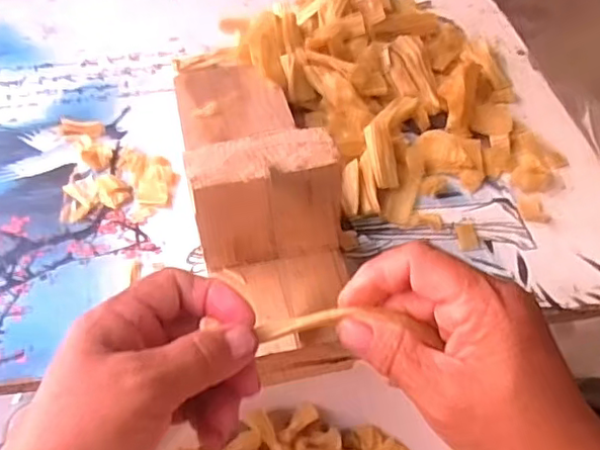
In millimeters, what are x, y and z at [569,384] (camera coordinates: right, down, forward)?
(108, 64, 249)

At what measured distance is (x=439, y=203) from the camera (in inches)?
17.71

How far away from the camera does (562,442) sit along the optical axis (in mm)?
239

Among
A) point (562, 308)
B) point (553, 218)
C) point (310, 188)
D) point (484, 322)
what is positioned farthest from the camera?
point (553, 218)

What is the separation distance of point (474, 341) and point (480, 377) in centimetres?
1.5

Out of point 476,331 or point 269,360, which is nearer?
point 476,331

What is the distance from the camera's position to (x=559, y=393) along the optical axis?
24.4 cm

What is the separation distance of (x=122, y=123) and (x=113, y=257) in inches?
5.63

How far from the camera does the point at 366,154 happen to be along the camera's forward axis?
45.7cm

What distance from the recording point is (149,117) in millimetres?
517

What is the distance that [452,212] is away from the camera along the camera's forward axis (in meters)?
0.445

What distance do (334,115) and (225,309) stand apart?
0.864 ft

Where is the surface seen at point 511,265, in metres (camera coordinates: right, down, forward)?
(0.140, 0.027, 0.412)

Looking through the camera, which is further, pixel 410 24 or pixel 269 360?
pixel 410 24

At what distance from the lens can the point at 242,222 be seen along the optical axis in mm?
346

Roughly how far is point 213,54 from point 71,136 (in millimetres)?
148

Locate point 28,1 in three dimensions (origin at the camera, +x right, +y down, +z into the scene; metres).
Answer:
(-0.288, -0.237, 0.649)

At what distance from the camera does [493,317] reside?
0.248 meters

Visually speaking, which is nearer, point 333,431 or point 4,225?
point 4,225

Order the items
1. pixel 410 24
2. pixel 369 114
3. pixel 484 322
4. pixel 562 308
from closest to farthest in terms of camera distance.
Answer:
pixel 484 322, pixel 562 308, pixel 369 114, pixel 410 24

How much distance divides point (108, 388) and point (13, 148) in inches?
13.41

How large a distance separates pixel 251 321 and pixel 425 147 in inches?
9.83

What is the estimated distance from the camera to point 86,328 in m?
0.246
